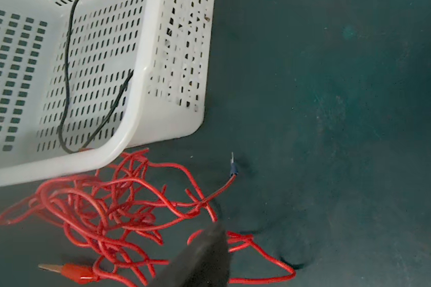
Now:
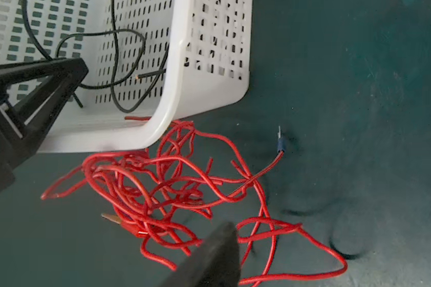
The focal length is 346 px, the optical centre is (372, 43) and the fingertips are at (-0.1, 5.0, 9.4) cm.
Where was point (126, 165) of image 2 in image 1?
[82, 189]
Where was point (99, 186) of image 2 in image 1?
[55, 209]
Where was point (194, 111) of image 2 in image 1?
[151, 139]
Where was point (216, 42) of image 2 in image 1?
[174, 78]
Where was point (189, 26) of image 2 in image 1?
[152, 61]
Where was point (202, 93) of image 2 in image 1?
[161, 120]
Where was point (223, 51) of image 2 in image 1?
[180, 86]
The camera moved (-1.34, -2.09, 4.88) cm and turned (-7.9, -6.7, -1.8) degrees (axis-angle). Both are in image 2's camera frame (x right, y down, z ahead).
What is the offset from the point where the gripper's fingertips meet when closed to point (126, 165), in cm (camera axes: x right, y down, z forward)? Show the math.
Match in image 1: (82, 189)
Lens distortion: small
Corrected for the turn = (82, 189) rotated by (7.9, 6.7, 1.8) degrees = (152, 119)
Parallax in y = 119 - 165 = -46 px
Pixels from centre = 119 - 43 = 76 px
Depth = (focal length * move down - pixels from centre * move ahead) / parallax = (346 * (-2.09) - 76 * 4.88) / (-46) = (-723.14 - 370.88) / (-46) = -1094.02 / (-46) = 23.8 cm
Right of the camera ≈ -17.1 cm
Down from the camera ≈ 7.9 cm
From the fingertips = (right, down, depth) - fingertips = (-17.1, 7.9, 23.8) - (-0.1, 5.0, 9.4) = (-17.0, 2.9, 14.4) cm
Between the fingers? no
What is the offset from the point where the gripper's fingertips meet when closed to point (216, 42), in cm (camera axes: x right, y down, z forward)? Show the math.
Match in image 1: (174, 78)
Lens distortion: small, but non-square pixels can throw off triangulation
Depth by eye ≈ 26.2 cm
Right of the camera = (x - centre x) * depth / focal length = (216 - 372) * 26.2 / 346 = -11.8 cm
Down from the camera = (y - centre y) * depth / focal length = (42 - 43) * 26.2 / 346 = -0.1 cm
From the fingertips = (right, down, depth) - fingertips = (-11.8, -0.1, 26.2) - (-0.1, 5.0, 9.4) = (-11.7, -5.1, 16.8) cm
Between the fingers? no
